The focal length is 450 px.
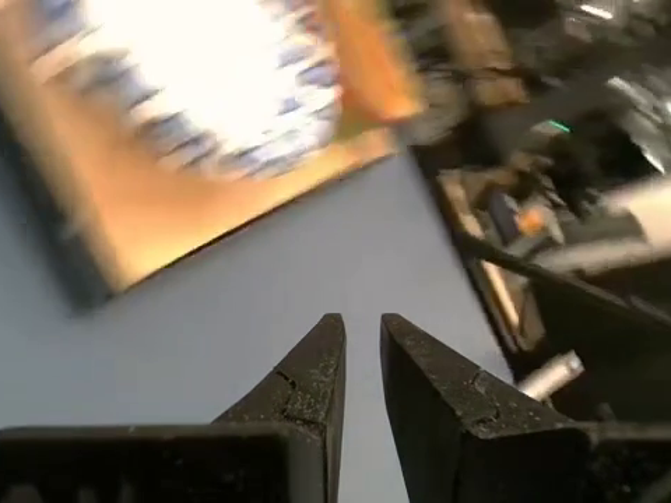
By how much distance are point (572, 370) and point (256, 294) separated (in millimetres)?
586

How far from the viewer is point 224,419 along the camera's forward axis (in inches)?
2.37

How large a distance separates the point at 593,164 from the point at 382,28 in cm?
258.7

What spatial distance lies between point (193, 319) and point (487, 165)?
21.53 inches

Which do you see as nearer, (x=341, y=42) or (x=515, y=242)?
(x=341, y=42)

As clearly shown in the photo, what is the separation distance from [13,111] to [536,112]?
0.65m

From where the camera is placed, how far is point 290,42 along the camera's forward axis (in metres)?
0.30

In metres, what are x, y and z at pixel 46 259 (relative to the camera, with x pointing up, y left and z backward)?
(-0.004, 0.143, -0.218)

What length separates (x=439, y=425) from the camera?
0.224 feet

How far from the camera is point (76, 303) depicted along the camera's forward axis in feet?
0.73

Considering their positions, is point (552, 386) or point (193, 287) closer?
point (193, 287)

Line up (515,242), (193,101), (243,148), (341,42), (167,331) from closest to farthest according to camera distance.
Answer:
(193,101) < (243,148) < (167,331) < (341,42) < (515,242)

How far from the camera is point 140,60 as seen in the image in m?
0.17

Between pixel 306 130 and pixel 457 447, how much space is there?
0.21 metres

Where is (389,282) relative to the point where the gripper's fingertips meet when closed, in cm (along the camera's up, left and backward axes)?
(-1.5, -5.3, -40.2)

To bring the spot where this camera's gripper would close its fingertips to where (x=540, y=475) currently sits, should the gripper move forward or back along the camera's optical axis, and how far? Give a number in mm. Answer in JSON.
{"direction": "back", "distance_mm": 66}

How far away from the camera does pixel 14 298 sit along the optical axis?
20.1 centimetres

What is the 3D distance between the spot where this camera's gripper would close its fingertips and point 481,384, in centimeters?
4.2

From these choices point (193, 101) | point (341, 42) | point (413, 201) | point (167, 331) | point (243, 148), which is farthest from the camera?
point (413, 201)

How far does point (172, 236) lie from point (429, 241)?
18.96 inches

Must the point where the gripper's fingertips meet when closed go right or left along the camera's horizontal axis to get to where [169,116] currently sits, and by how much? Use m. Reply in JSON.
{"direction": "left", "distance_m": 0.076}

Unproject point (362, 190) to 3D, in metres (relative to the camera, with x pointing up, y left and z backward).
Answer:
(0.070, -0.031, -0.527)

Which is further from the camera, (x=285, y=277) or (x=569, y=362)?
(x=569, y=362)

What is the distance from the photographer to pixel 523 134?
66.8 centimetres

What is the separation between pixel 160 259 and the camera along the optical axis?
0.21 m

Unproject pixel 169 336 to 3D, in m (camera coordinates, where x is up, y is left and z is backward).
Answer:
(-0.050, 0.098, -0.263)

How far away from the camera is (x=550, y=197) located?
2493 mm
